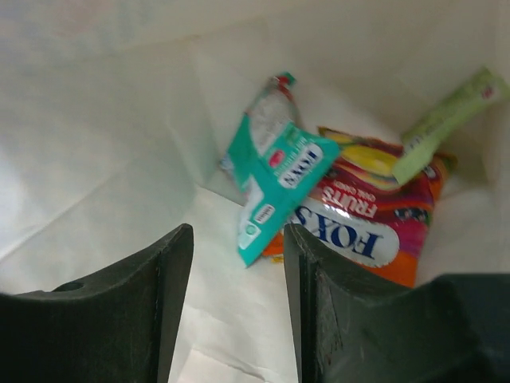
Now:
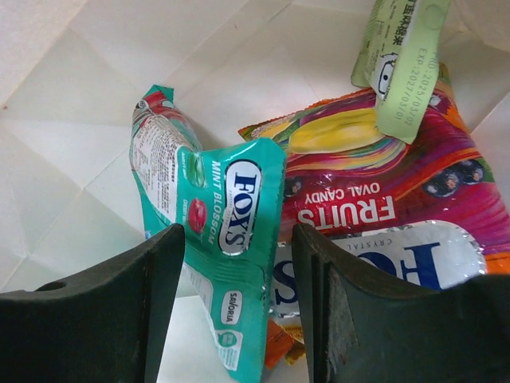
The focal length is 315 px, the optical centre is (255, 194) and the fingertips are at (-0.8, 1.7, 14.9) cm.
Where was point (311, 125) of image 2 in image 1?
[361, 148]
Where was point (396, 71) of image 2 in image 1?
[415, 146]
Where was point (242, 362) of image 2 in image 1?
[250, 247]
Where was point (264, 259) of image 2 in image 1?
[296, 199]
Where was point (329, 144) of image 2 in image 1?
[363, 163]
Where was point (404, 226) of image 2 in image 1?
[373, 222]
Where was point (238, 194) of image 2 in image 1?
[305, 159]
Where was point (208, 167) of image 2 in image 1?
[298, 138]
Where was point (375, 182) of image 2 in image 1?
[373, 195]
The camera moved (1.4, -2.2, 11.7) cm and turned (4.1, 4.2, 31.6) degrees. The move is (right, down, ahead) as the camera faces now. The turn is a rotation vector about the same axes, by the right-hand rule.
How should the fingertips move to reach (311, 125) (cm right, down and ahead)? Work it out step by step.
Match in image 1: (361, 148)
Lens distortion: small
With the camera's turn undone = (361, 148) rotated by (-4.1, -4.2, -31.6) degrees = (303, 129)
Disparity in x = 303 - 311 = -8 px, too small to triangulate
Depth ≈ 17.1 cm
Right of the camera = (x - centre x) · depth / focal length = (311 - 255) · 17.1 / 315 = 3.0 cm
Down from the camera = (y - centre y) · depth / focal length = (125 - 194) · 17.1 / 315 = -3.7 cm
From the fingertips = (right, down, depth) - fingertips = (3.0, -3.7, 17.1) - (-0.8, 1.7, 14.9) = (3.8, -5.4, 2.2) cm
Between the fingers? no
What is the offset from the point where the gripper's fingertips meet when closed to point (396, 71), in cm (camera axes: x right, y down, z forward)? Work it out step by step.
Match in image 1: (415, 146)
Lens distortion: small
With the camera's turn undone = (415, 146) rotated by (-4.1, -4.2, -31.6) degrees = (346, 102)
Disparity in x = 346 - 396 = -50 px
Pixels from centre = 346 - 255 = 91 px
Depth = (focal length · move right - pixels from centre · move ahead) / disparity = (315 · 1.4 - 91 · 11.7) / (-50) = (441 - 1064.7) / (-50) = -623.7 / (-50) = 12.5 cm
Right of the camera = (x - centre x) · depth / focal length = (396 - 255) · 12.5 / 315 = 5.6 cm
Down from the camera = (y - centre y) · depth / focal length = (71 - 194) · 12.5 / 315 = -4.9 cm
From the fingertips = (right, down, depth) - fingertips = (5.6, -4.9, 12.5) - (-0.8, 1.7, 14.9) = (6.4, -6.6, -2.4) cm
Between the fingers? no
